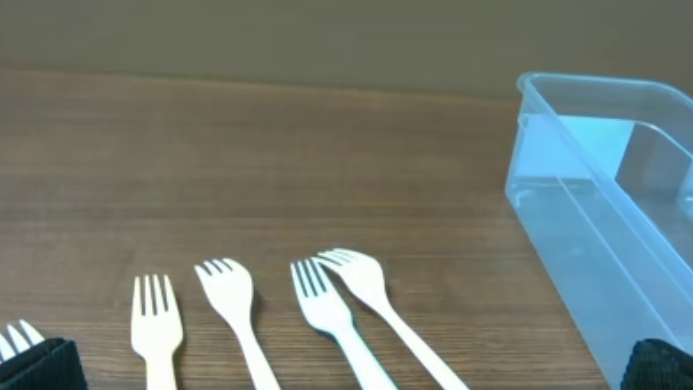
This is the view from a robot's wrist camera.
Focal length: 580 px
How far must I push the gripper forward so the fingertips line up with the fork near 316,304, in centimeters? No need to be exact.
It's 20 cm.
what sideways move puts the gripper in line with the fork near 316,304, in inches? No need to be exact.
1 in left.
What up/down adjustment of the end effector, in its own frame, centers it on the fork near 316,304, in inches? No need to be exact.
The gripper should go 6 in down.
